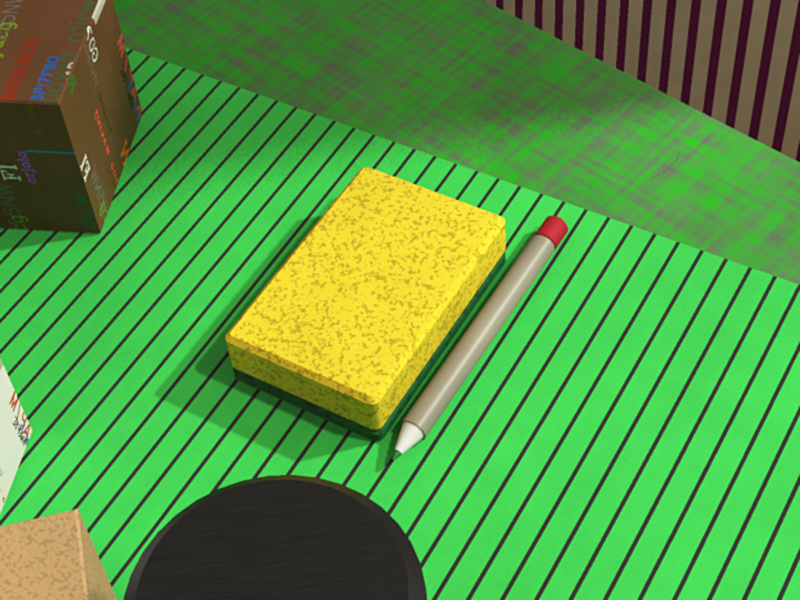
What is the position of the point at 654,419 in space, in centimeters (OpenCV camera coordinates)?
(8.8, 4.1, 51.1)

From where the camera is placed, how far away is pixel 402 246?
21.11 inches

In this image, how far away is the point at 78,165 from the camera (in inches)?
21.82

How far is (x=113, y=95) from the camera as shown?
588 mm

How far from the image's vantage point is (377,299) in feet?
1.709

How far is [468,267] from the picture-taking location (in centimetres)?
52.9

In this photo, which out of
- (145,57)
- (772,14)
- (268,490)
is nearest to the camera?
(268,490)

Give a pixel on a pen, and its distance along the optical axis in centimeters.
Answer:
(479, 335), 52.7 centimeters

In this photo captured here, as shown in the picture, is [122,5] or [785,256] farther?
[122,5]

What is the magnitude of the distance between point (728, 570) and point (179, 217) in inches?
10.05

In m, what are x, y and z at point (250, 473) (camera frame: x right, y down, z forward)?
(-0.051, 0.060, 0.507)

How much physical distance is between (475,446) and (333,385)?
0.054 metres

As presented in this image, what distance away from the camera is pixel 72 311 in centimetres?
55.9

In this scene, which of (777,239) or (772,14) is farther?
(772,14)

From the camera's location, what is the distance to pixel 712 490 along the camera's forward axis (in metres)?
0.491

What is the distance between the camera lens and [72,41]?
1.811 feet

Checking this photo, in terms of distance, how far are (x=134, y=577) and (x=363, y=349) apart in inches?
6.46

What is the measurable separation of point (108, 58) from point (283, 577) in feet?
0.954
